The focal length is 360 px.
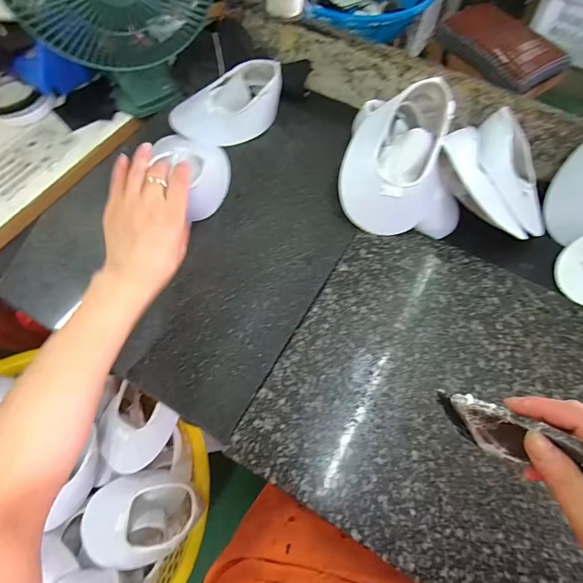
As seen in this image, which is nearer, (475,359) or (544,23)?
(475,359)

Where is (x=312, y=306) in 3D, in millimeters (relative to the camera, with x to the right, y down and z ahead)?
(24, 17, 422)

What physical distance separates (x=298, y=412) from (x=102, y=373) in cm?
18.8

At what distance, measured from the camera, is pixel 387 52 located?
51.1 centimetres

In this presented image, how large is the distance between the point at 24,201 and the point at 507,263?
65.7 cm

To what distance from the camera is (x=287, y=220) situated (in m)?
0.478

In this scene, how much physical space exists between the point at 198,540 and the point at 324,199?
1.725 ft

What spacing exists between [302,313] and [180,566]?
420 mm

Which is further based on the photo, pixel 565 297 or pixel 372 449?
pixel 565 297

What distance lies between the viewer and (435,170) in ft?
1.462

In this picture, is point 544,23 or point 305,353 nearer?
point 305,353

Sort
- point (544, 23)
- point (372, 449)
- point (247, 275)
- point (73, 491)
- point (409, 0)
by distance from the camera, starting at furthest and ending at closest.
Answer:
1. point (544, 23)
2. point (409, 0)
3. point (73, 491)
4. point (247, 275)
5. point (372, 449)

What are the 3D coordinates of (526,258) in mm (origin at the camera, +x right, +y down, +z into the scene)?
(312, -44, 481)

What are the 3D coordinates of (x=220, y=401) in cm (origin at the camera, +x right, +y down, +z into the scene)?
(-7.2, 11.2, 37.1)

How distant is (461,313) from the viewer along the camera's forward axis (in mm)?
424

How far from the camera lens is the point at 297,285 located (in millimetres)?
434

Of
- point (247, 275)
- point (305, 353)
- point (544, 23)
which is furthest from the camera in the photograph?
point (544, 23)

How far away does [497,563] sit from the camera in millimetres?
315

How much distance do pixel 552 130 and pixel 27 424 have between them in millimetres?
663

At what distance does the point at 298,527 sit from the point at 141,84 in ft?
2.140

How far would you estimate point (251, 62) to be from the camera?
52.7cm

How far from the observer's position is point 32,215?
485 mm

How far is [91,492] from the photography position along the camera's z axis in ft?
1.825
